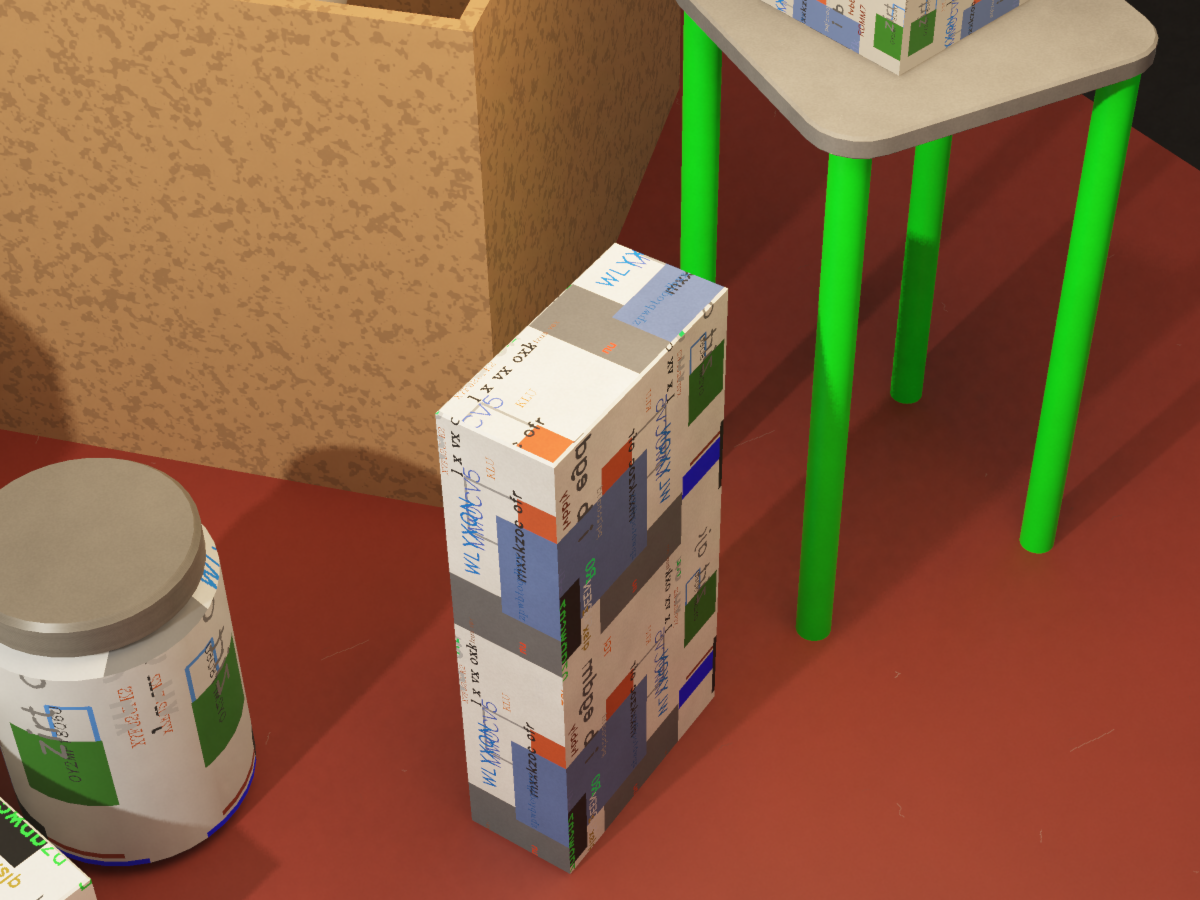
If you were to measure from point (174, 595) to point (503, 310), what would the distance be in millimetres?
186

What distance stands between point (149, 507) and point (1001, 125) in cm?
50.7

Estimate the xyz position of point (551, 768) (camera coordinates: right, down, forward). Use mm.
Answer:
(-15, 101, 692)

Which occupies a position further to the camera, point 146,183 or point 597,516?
point 146,183

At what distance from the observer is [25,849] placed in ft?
2.126

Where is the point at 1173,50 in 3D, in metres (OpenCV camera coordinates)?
(0.626, -0.436, 2.391)

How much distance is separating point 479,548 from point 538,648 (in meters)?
0.038

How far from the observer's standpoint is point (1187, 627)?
801 mm

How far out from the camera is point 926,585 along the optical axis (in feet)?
2.684

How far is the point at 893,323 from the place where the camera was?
0.927 metres

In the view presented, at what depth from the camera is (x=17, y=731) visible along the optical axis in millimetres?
686

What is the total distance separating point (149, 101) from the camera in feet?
2.457

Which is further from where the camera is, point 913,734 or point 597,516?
point 913,734

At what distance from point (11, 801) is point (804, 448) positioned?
33.1 cm

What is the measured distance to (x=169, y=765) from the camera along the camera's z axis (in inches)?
27.49

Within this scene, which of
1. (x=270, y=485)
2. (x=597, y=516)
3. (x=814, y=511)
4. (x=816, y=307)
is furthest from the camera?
(x=816, y=307)

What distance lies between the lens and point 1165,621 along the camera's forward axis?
803 millimetres
